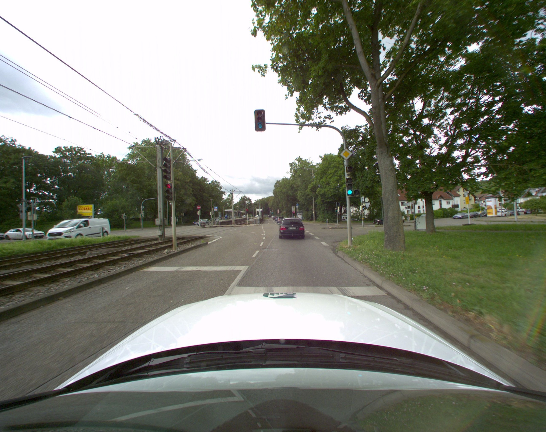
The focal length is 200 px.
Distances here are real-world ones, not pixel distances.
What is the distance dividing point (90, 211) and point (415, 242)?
47388 millimetres

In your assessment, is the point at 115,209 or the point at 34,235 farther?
the point at 115,209

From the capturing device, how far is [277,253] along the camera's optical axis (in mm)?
8588

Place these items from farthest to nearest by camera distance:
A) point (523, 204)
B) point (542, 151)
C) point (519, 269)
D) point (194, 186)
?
point (194, 186) > point (523, 204) > point (542, 151) > point (519, 269)

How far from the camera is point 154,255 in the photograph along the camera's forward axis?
8798 mm

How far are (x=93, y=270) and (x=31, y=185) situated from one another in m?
51.3

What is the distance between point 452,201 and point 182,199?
82369mm

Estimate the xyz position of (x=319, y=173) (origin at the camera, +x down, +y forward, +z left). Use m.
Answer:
(-8.30, 41.20, -8.58)

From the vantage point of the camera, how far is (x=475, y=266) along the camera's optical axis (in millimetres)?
4739

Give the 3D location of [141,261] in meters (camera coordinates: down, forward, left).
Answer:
(1.65, 7.30, 4.84)

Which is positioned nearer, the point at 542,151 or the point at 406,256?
the point at 406,256

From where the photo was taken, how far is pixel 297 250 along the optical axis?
9.27 meters

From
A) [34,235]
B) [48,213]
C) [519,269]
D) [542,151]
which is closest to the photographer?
[519,269]

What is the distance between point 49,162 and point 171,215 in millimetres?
54327

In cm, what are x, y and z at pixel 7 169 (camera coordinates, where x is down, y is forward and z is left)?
(-923, 4237, 5594)

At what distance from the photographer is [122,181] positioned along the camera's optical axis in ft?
162

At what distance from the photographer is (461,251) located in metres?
6.66

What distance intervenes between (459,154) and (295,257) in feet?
41.6

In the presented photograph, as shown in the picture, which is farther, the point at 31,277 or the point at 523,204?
the point at 523,204

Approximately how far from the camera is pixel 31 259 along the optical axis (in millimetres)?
9005

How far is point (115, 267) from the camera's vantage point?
6596mm

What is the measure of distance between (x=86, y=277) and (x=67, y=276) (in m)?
0.88

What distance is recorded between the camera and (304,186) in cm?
4312
